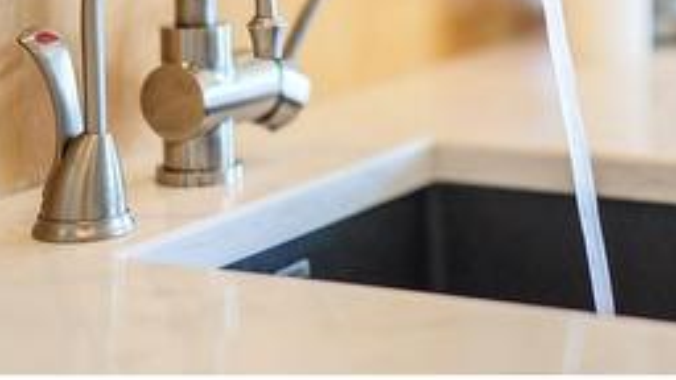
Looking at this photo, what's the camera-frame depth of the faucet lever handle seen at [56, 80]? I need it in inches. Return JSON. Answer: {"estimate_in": 56.5}
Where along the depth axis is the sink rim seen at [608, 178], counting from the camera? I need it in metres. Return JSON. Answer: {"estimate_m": 1.631}
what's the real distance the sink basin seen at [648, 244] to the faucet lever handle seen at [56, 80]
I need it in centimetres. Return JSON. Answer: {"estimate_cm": 37.7}
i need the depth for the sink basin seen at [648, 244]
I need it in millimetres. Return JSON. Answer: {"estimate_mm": 1630}
